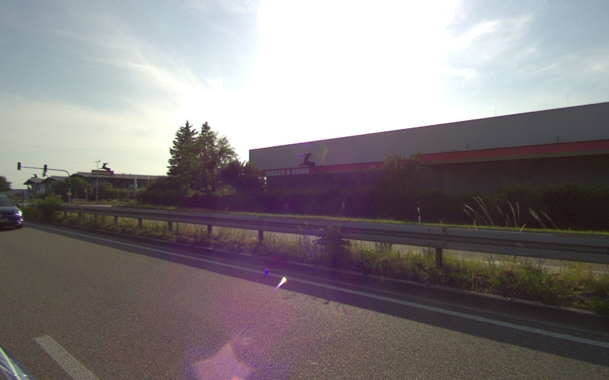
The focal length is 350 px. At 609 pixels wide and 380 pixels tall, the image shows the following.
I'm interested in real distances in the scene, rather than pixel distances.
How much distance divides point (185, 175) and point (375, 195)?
31.6m

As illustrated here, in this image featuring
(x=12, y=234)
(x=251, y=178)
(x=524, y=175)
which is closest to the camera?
(x=12, y=234)

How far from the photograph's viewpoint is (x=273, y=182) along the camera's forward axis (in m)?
53.2

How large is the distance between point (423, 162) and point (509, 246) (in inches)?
1112

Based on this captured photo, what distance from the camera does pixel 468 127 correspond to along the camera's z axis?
118ft

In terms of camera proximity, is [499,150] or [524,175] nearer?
[499,150]

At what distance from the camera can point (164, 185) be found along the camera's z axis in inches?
2680

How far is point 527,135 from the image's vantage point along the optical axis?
32765 mm

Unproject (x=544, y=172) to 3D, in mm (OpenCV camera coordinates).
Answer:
(21055, -1539, 32110)

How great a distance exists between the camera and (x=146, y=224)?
39.6ft

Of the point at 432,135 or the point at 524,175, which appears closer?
the point at 524,175

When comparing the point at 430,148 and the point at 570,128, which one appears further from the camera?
the point at 430,148

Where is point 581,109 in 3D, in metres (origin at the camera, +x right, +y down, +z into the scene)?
(22.98, -6.56, 30.41)

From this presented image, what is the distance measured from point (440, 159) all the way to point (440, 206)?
7.10 metres

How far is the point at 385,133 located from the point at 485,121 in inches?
409

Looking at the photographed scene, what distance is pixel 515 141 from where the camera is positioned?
33.4 meters

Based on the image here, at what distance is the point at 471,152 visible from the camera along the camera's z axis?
31.8 m

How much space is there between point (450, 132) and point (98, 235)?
3408 centimetres

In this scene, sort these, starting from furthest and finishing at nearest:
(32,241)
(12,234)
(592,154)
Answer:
(592,154) > (12,234) > (32,241)

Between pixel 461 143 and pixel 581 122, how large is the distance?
9413 millimetres

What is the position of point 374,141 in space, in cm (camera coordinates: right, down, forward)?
(826, -557, 4235)

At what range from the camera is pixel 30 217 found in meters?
19.2

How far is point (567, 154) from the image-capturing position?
27.6 m
